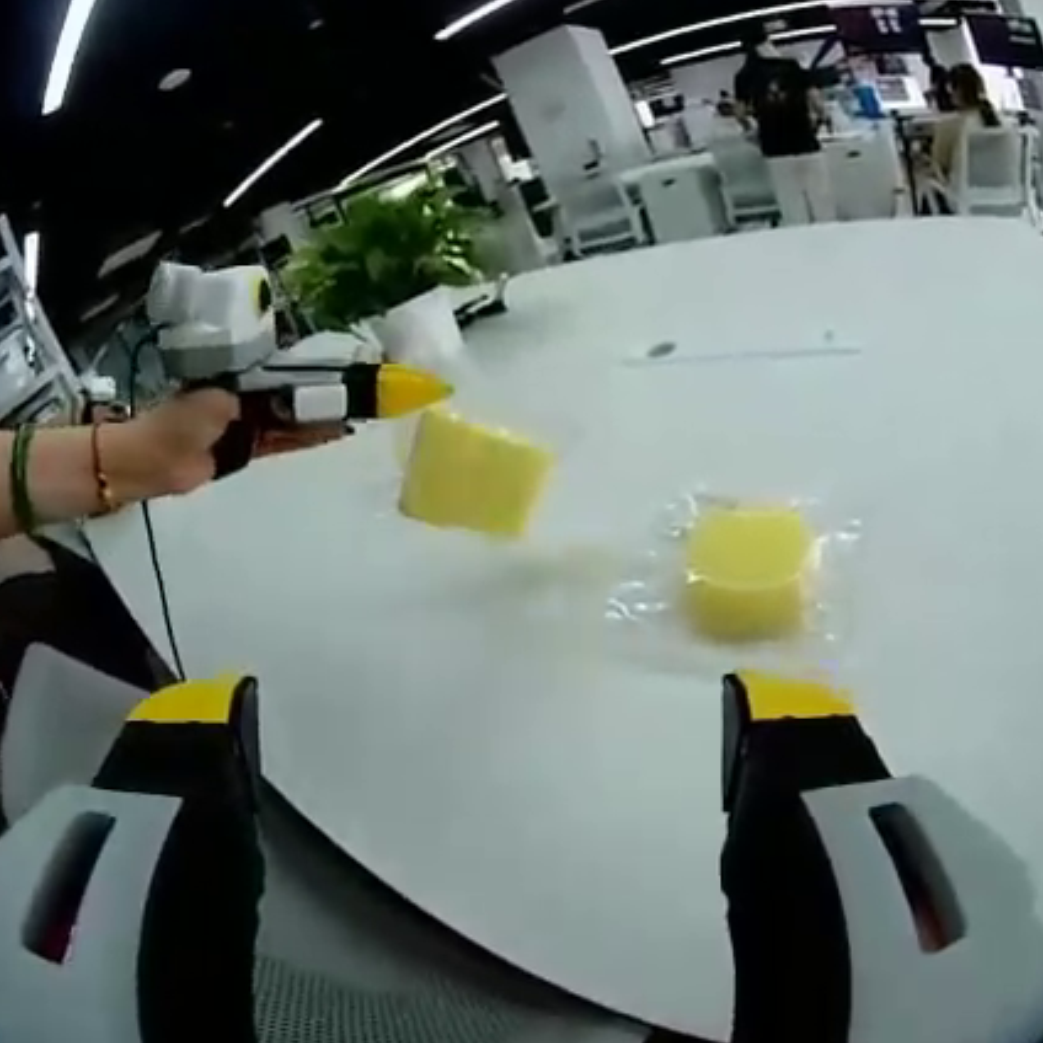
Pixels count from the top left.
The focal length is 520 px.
Treating the image as a 2D array with row 0 at the bottom, is the potted plant in a lower-numbered row than the yellow silicone block at (x=475, y=475)? Answer: no
Should the photographer's focus distance for the potted plant be set nearer or farther compared with that for the yellow silicone block at (x=475, y=475)? Answer: farther
If the camera focused exactly on the potted plant, would the yellow silicone block at (x=475, y=475) be blurred because it lies in front of the focus or behind the focus? Answer: in front of the focus
